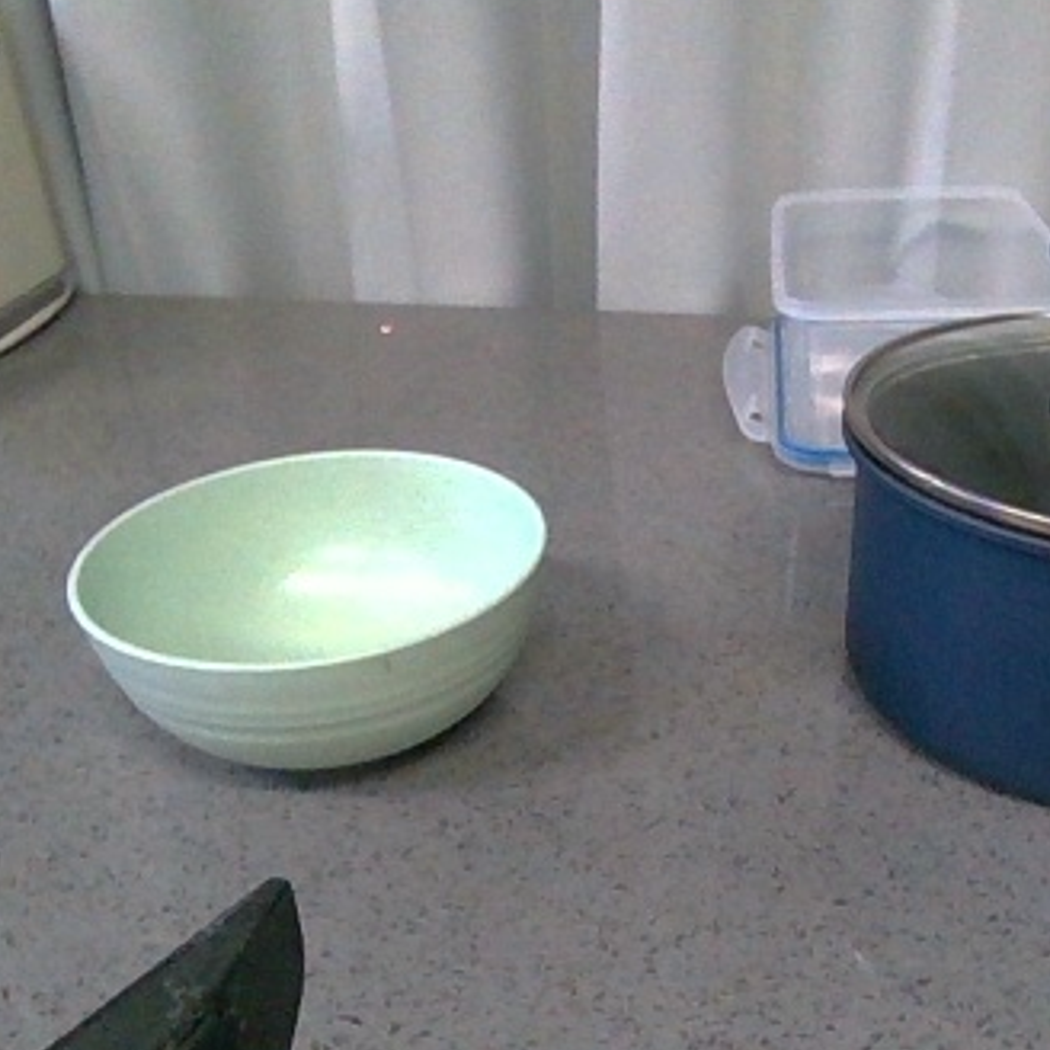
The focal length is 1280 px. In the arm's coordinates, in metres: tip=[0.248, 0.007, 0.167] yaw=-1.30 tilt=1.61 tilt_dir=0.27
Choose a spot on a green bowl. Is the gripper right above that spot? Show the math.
Green bowl: pixel (305, 613)
Where the gripper would land: below the image
Error right in the image ≈ -0.139 m
Error up in the image ≈ 0.295 m
Image right, in the arm's axes = (cos(yaw), sin(yaw)) = (cos(-1.30), sin(-1.30)) = (0.267, -0.964)
Image up, in the arm's axes = (-sin(yaw), cos(yaw)) = (0.964, 0.267)
Move = error right × image right + error up × image up = -0.139 × (0.267, -0.964) + 0.295 × (0.964, 0.267) = (0.247, 0.213) m
New position = tip + move = (0.248, 0.007) + (0.247, 0.213) = (0.495, 0.220) m
Length of the move = √(0.247² + 0.213²) = 0.326 m
Lined up (within 0.02 m)? 0.326 ≥ 0.02, so no
